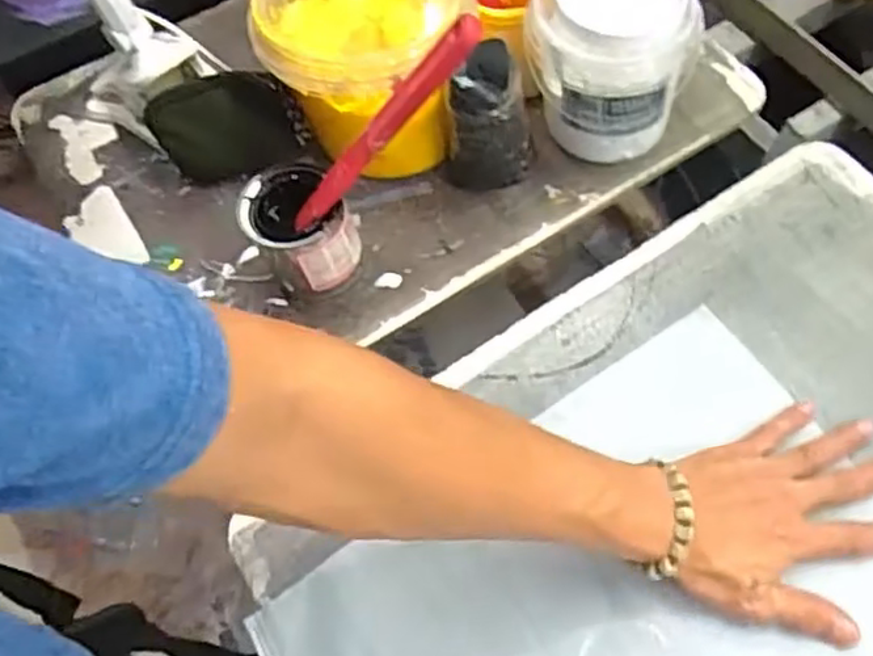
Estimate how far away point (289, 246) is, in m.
0.56
